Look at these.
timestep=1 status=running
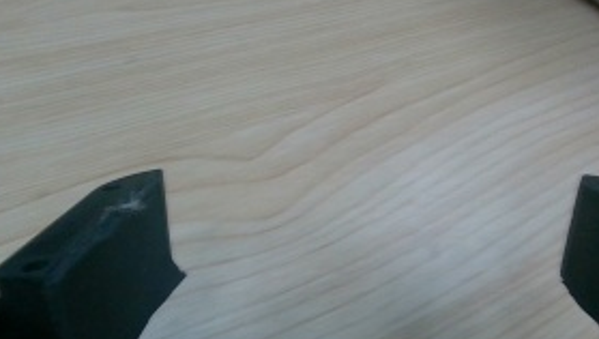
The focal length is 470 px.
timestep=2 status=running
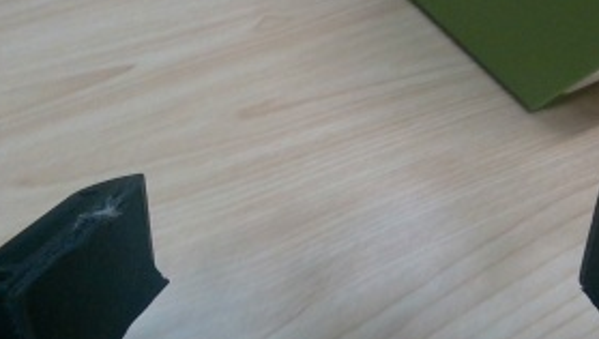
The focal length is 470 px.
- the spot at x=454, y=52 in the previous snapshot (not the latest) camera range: 200 millimetres
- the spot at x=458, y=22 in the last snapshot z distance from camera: 228 millimetres
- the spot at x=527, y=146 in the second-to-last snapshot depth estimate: 164 millimetres
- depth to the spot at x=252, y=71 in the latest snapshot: 226 millimetres
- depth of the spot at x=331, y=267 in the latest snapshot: 162 millimetres
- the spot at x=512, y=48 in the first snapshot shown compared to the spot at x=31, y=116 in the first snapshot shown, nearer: the spot at x=31, y=116 in the first snapshot shown
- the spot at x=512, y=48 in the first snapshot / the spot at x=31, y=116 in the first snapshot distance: 196 millimetres
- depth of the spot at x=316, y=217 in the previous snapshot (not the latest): 145 millimetres
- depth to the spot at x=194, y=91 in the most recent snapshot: 219 millimetres
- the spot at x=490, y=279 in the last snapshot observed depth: 157 millimetres
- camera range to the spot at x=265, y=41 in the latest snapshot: 241 millimetres
